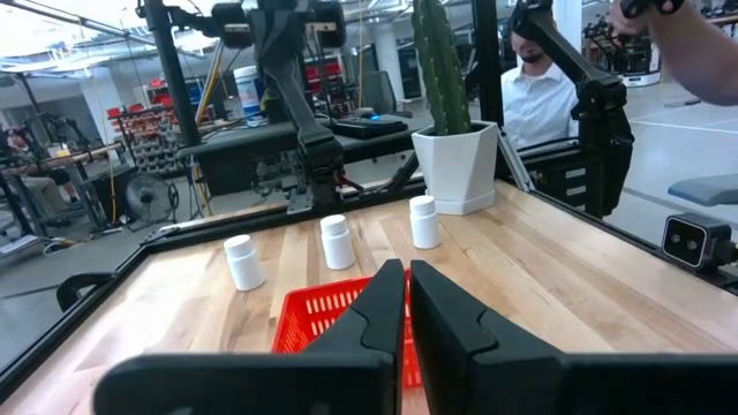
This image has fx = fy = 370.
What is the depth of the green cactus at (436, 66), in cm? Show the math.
Actual span ≈ 5.7 cm
Edge pixels: (423, 70), (458, 62)
Apparent span = √((458 - 423)² + (70 - 62)²) = 36 px
Distance = focal length · actual span / apparent span = 370 · 5.7 / 36 = 58.6 cm
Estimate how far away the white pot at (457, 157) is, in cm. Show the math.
Actual span ≈ 12.1 cm
Edge pixels: (423, 173), (495, 165)
Apparent span = √((495 - 423)² + (173 - 165)²) = 72 px
Distance = focal length · actual span / apparent span = 370 · 12.1 / 72 = 62.2 cm
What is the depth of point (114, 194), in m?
3.31
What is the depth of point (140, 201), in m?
3.31
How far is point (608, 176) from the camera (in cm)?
79.2
